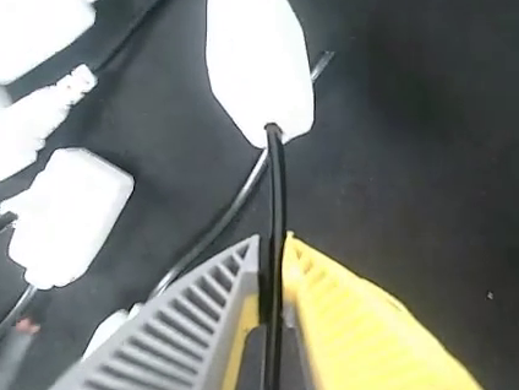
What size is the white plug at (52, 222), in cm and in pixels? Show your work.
Physical size ≈ 5.2 cm
Edge pixels: (24, 270), (93, 155)
Size in the image = √((93 - 24)² + (270 - 155)²) = 134 px
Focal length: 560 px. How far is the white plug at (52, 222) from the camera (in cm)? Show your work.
Distance from the camera = focal length × physical size / size in the image = 560 × 5.2 / 134 = 21.7 cm
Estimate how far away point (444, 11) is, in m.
0.212
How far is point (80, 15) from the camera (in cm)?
20.6
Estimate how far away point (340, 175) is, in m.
0.221
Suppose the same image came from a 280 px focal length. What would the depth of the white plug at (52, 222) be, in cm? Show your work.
Distance from the camera = focal length × physical size / size in the image = 280 × 5.2 / 134 = 10.9 cm
